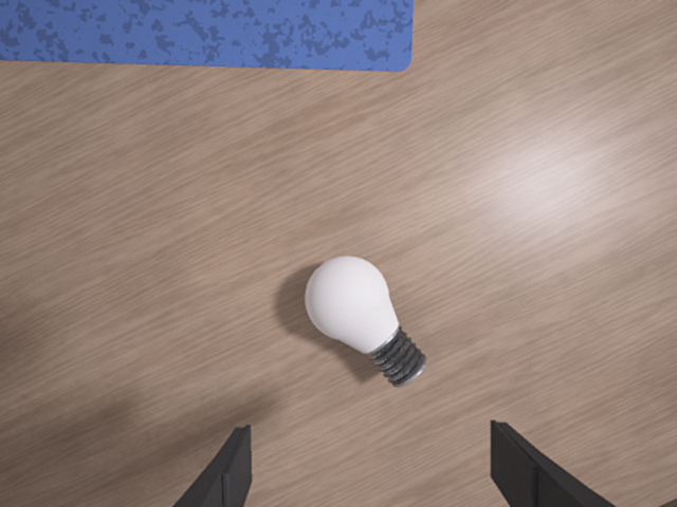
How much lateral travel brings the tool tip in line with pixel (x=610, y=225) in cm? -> right: 16.0 centimeters
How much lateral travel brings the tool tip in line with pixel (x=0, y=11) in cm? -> left: 21.6 centimeters
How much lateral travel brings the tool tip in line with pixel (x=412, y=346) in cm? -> right: 3.2 centimeters
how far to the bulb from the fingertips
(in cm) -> 8.4 centimeters
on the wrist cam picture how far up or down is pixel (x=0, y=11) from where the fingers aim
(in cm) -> up: 20.4 centimeters
